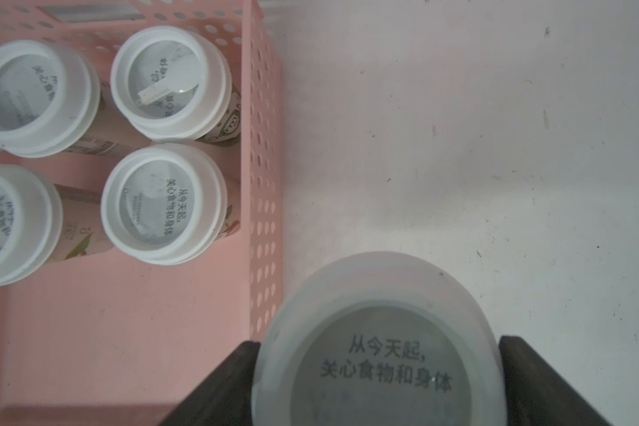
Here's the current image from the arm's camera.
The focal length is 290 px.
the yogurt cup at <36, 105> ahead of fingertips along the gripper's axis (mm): 128
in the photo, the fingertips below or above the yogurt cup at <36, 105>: below
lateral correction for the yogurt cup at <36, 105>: left
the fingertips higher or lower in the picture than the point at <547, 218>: lower
